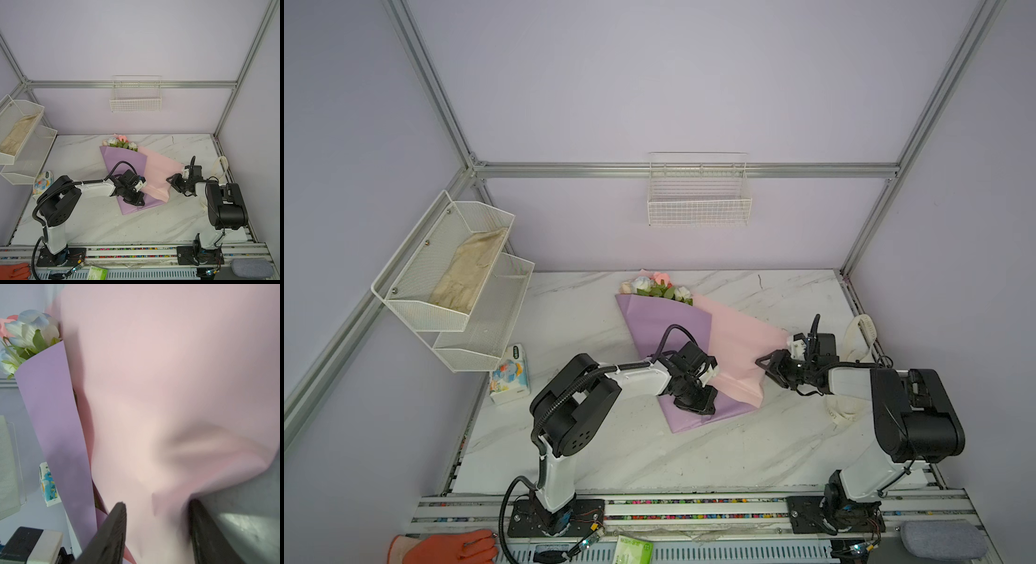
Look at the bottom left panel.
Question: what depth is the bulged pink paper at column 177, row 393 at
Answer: Roughly 8.0 cm

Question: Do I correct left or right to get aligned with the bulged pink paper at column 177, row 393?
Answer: Right

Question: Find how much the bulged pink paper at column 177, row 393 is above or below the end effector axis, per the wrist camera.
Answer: 6.3 cm up

